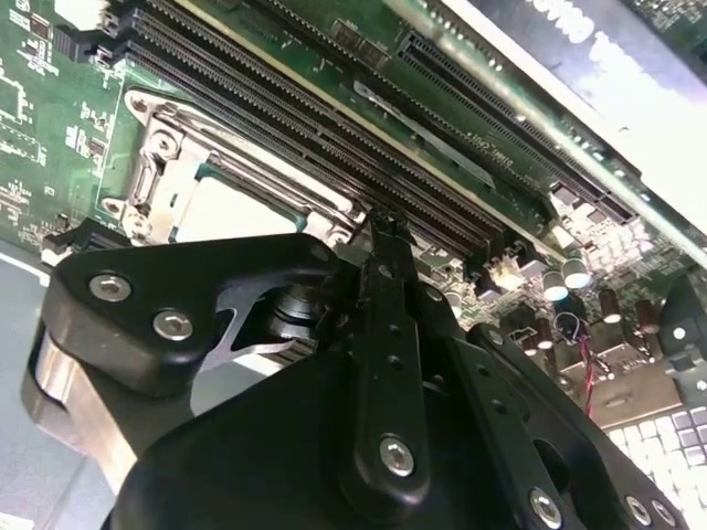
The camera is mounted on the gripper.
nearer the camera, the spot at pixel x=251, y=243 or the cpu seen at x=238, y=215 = The spot at pixel x=251, y=243
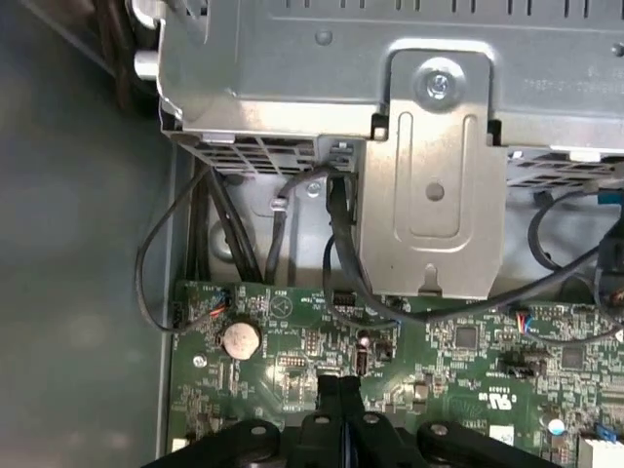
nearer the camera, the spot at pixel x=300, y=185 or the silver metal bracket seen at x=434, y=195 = The silver metal bracket seen at x=434, y=195
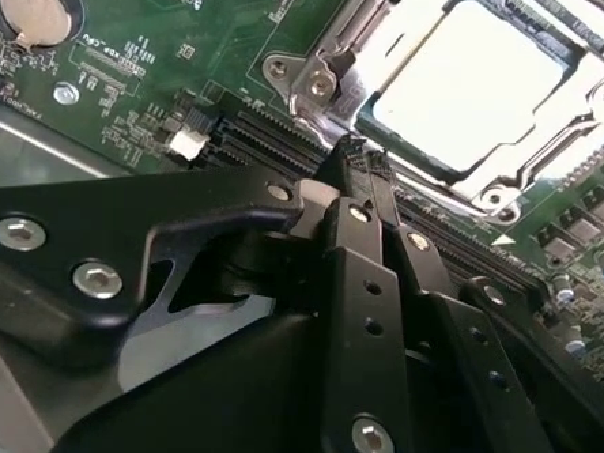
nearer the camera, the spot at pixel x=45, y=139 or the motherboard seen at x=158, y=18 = The motherboard seen at x=158, y=18
